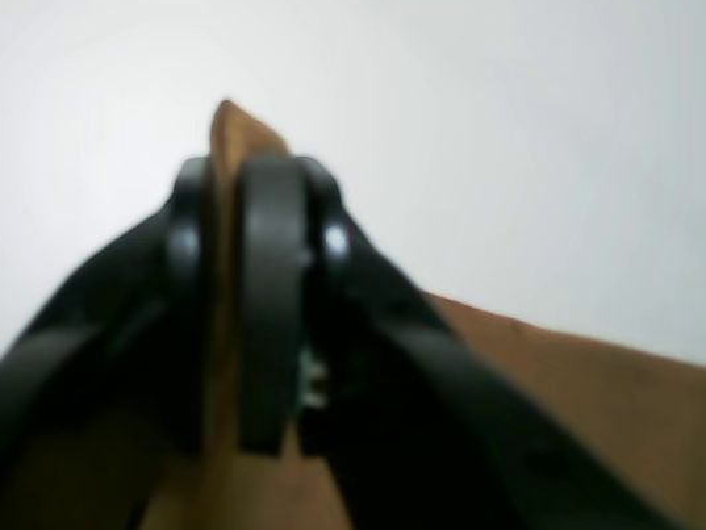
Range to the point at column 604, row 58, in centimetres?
25.0
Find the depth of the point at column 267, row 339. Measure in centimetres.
9.8
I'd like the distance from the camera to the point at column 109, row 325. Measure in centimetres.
8.4
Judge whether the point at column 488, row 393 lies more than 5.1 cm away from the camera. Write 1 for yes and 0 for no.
1
